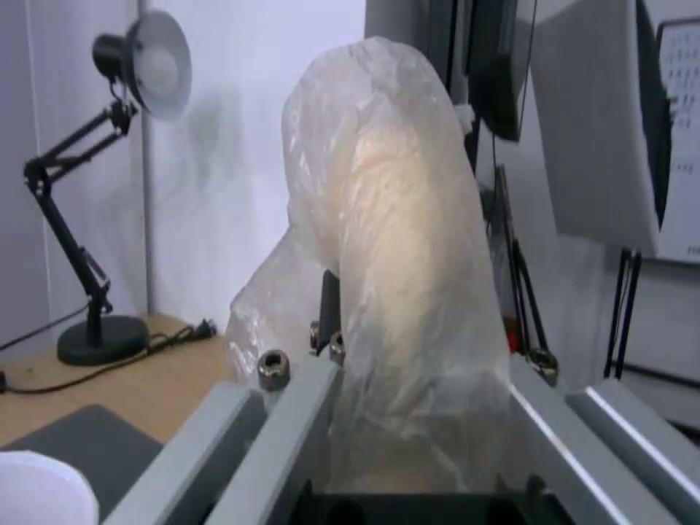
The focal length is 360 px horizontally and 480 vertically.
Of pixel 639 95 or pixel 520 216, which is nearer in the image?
pixel 639 95

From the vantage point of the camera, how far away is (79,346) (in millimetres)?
636

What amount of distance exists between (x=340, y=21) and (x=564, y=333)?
2.482 m

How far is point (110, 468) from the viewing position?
43.7 centimetres

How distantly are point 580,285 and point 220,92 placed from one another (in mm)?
2488

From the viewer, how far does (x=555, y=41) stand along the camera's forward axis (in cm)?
126.9

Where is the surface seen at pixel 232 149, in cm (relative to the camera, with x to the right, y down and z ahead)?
(-23.9, -16.9, 71.5)

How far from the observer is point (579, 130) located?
130.7 cm

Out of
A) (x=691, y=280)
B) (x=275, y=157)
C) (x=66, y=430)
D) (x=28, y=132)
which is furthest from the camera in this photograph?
(x=691, y=280)

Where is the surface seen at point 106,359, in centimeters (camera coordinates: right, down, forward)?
(-44.2, 13.5, 63.8)

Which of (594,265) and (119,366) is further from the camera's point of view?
(594,265)

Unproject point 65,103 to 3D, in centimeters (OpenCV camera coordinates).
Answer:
(-69.7, -29.0, 86.1)

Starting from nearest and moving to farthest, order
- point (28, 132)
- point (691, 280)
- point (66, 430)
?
point (66, 430), point (28, 132), point (691, 280)

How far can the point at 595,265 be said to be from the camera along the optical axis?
7.599 feet

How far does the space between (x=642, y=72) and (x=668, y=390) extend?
185.5 cm

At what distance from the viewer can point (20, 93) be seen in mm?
872

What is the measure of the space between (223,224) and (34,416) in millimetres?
380

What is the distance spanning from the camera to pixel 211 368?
0.658m

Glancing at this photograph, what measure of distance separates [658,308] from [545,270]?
65.6 centimetres

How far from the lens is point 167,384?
0.604 metres

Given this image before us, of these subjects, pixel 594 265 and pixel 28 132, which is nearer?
pixel 28 132

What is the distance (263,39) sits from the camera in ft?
2.136

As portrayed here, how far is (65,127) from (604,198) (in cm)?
172.0
